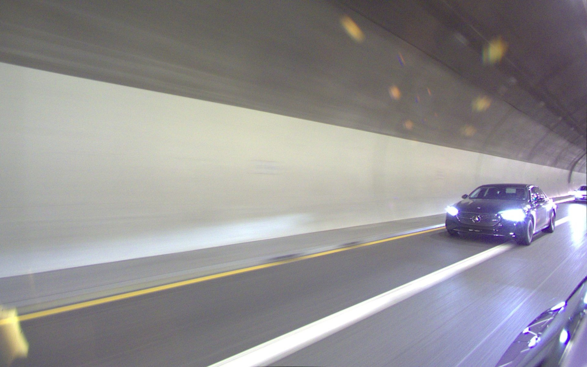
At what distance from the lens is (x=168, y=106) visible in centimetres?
592

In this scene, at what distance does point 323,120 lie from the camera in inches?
338

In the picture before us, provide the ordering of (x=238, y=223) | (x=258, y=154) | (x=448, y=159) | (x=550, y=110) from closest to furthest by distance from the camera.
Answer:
(x=238, y=223), (x=258, y=154), (x=448, y=159), (x=550, y=110)

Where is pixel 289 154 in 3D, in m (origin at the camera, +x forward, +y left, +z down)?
(8.08, 0.00, -0.64)

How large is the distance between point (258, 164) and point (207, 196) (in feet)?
5.02

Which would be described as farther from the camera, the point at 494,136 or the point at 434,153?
the point at 494,136

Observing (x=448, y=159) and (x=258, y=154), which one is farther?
(x=448, y=159)

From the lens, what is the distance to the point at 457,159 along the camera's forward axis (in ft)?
49.4

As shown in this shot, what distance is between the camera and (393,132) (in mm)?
10951

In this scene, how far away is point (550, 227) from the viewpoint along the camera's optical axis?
365 inches

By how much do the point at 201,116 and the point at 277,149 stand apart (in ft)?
7.11

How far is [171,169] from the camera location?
6106 mm

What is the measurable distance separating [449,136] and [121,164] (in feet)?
43.7

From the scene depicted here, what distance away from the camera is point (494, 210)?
7.46 m

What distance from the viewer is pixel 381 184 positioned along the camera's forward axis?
10.8 m

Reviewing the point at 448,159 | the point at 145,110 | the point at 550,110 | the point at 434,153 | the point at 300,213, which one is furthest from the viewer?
the point at 550,110

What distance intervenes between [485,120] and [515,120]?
3935mm

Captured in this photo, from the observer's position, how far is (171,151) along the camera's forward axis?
6.11 metres

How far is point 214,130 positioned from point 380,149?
631cm

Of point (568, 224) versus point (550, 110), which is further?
point (550, 110)

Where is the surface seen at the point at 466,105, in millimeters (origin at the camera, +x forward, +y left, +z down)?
(13085, -7627, -3081)

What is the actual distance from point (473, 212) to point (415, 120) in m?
4.76

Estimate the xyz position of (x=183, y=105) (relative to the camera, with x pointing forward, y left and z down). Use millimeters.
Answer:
(6098, 2127, -1451)
